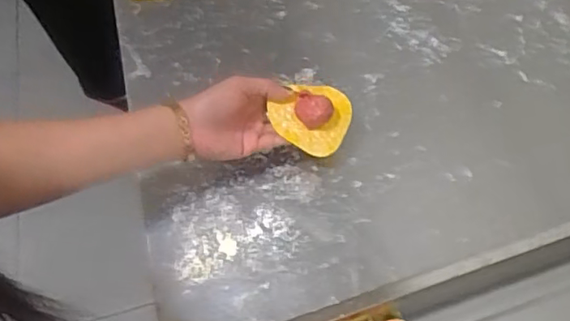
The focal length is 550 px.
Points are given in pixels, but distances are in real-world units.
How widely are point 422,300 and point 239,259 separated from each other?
0.175 m

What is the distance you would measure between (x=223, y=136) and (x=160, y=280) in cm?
14.8

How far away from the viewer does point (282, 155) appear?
597 mm

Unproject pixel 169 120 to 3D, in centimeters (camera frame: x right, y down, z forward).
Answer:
(-10.1, -3.6, 49.3)

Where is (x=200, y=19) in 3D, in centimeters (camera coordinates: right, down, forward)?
(-10.7, -18.0, 70.0)

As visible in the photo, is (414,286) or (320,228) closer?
(414,286)

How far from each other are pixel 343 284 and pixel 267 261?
75 mm

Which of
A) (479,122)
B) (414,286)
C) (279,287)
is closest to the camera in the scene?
(414,286)

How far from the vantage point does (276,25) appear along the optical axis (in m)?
0.693

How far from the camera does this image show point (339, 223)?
1.831ft

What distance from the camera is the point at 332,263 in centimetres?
54.0

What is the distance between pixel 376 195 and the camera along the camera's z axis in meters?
0.573

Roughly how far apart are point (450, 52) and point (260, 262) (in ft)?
1.112

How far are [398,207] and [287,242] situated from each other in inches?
4.66

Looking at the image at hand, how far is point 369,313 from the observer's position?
478mm

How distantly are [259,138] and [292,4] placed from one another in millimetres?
243

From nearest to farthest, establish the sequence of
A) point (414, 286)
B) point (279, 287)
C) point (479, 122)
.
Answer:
1. point (414, 286)
2. point (279, 287)
3. point (479, 122)

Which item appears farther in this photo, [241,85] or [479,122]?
[479,122]

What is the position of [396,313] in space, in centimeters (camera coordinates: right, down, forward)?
(9.7, 13.1, 48.5)

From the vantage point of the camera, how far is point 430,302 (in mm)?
497

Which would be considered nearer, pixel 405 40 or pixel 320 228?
pixel 320 228

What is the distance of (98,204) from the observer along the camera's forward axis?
572mm

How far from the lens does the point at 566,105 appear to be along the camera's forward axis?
60.9cm
